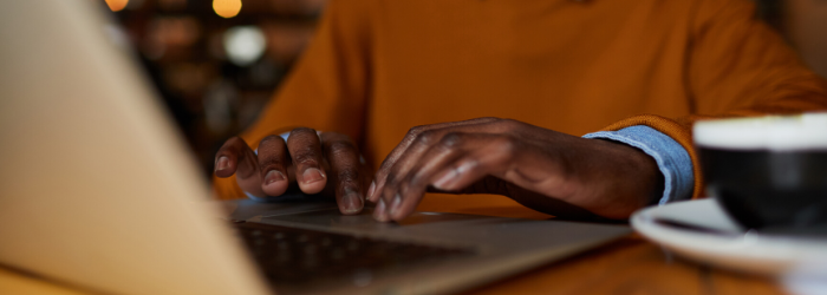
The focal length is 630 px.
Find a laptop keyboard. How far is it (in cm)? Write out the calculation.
Position in the image: (331, 255)
Edge pixels: (248, 248), (473, 253)
Apparent size = sqrt((473 - 248)^2 + (253 - 248)^2) = 225 px
Physical size: about 19.0 cm
Depth = focal length * physical size / apparent size = 630 * 19.0 / 225 = 53.2 cm
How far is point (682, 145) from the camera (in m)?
0.781
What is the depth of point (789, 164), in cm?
48.0
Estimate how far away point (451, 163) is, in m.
0.654
